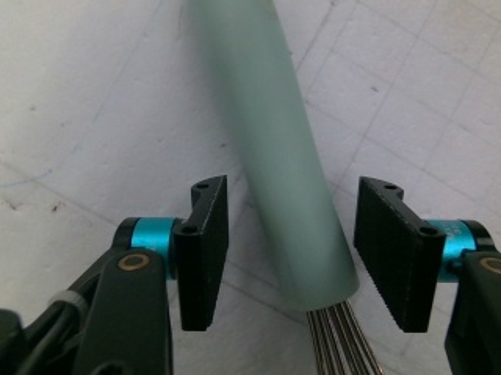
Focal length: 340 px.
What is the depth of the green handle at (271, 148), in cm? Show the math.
Real size ≈ 2.2 cm
Endpoints: (240, 159), (311, 136)
Apparent size = √((311 - 240)² + (159 - 136)²) = 75 px
Distance from the camera = focal length · real size / apparent size = 340 · 2.2 / 75 = 10.0 cm
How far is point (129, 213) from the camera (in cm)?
11.1
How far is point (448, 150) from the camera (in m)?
0.117
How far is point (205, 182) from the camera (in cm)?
9.1
